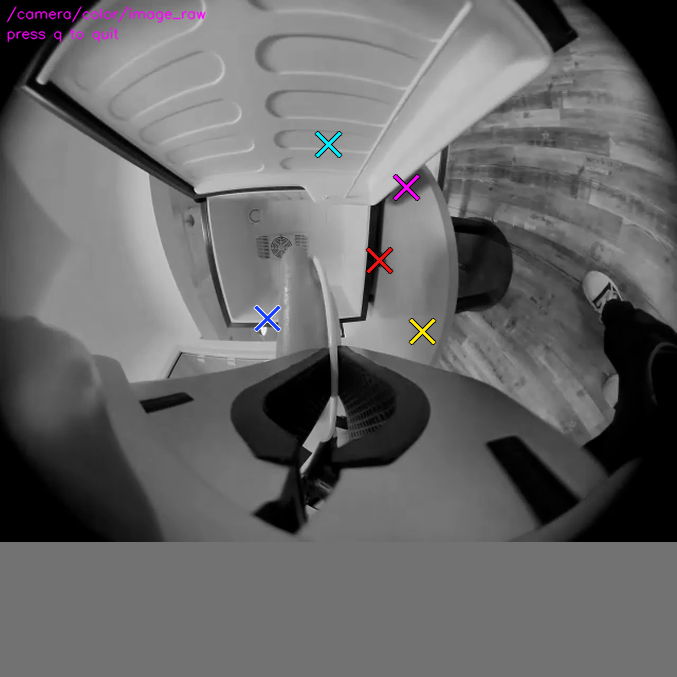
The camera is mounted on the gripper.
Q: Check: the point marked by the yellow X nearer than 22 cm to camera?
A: No.
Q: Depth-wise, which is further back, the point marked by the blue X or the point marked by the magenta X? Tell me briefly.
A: Probably the point marked by the blue X.
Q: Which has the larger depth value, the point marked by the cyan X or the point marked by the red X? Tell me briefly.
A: That's the point marked by the red X.
